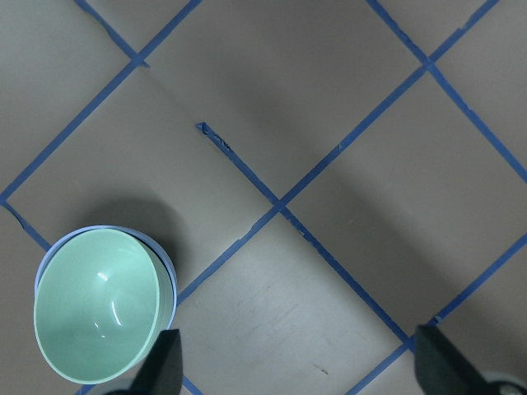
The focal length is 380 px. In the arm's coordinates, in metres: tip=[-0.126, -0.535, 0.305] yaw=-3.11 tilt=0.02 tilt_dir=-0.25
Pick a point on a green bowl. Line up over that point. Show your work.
Green bowl: pixel (104, 299)
Where the gripper would land: (282, 221)
Error right in the image ≈ -0.212 m
Error up in the image ≈ -0.091 m
Image right, in the arm's axes = (cos(yaw), sin(yaw)) = (cos(-3.11), sin(-3.11)) = (-1.000, -0.032)
Image up, in the arm's axes = (-sin(yaw), cos(yaw)) = (0.032, -1.000)
Move = error right × image right + error up × image up = -0.212 × (-1.000, -0.032) + (-0.091) × (0.032, -1.000) = (0.209, 0.098) m
Goal = tip + move = (-0.126, -0.535) + (0.209, 0.098) = (0.083, -0.437) m
Length of the move = √(0.209² + 0.098²) = 0.231 m
Lined up before moving (within 0.02 m)? 0.231 ≥ 0.02, so no
